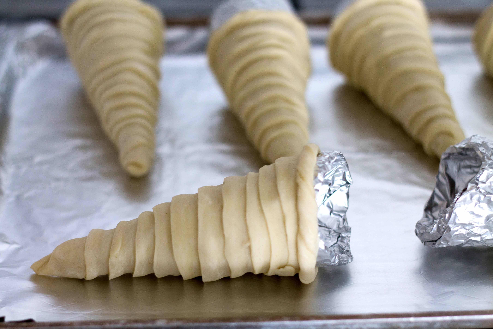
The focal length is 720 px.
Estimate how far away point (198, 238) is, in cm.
30.6
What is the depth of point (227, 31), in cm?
44.9
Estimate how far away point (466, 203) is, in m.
0.310
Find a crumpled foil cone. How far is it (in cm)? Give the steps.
Location: (332, 209)
Edge pixels: (331, 151), (334, 265)
Apparent span = sqrt((334 - 331)**2 + (265 - 151)**2) = 114 px
Physical span ~ 4.8 cm
Depth = focal length * physical span / apparent span = 720 * 4.8 / 114 = 30.3 cm
